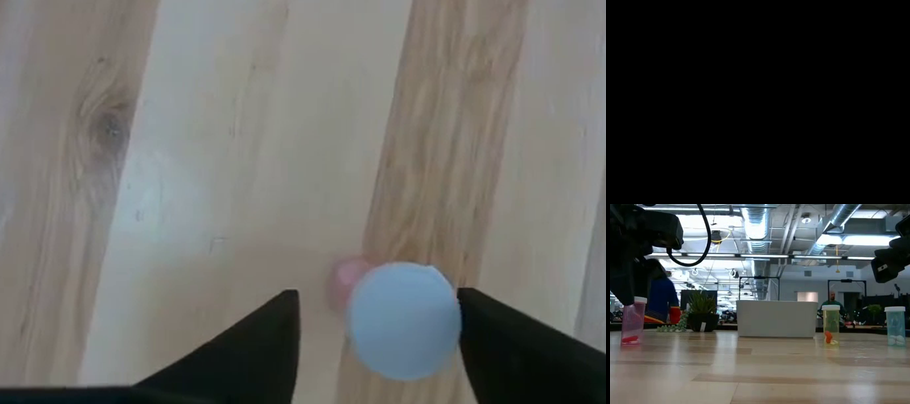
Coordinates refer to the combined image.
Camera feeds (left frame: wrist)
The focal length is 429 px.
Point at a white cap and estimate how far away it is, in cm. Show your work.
Location: (405, 320)
Opposite edges: (404, 261), (404, 380)
Size in pixels = 380 - 261 = 119 px
Physical size ≈ 3.0 cm
Distance from the camera = focal length × physical size / size in pixels = 429 × 3.0 / 119 = 10.8 cm
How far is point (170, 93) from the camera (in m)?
0.155
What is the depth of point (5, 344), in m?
0.146
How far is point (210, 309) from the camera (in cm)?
15.6
